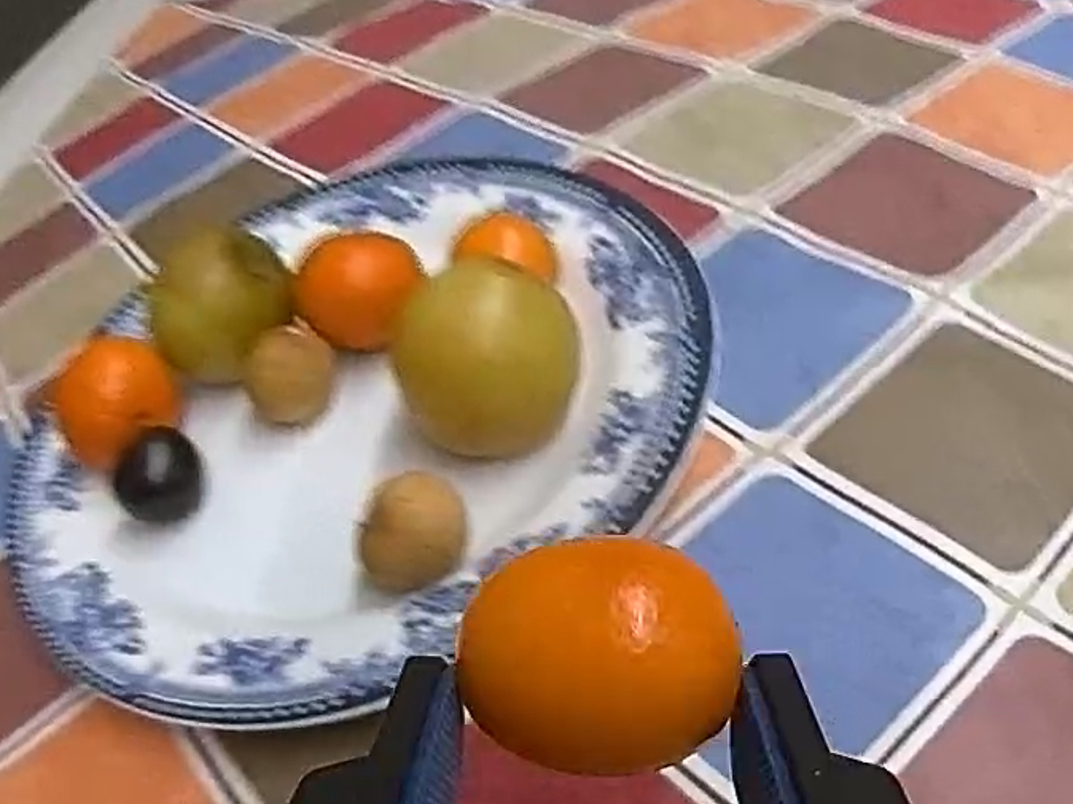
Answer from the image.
the big yellow-green fruit at (487,339) span across: 2 in
depth of the yellow fruit at (417,519): 9 in
est. distance the big yellow-green fruit at (487,339) to the blue-and-white plate at (241,613): 4 in
the big yellow-green fruit at (487,339) z-depth: 9 in
the yellow fruit at (417,519) width: 1 in
the blue-and-white plate distance from viewpoint: 9 in
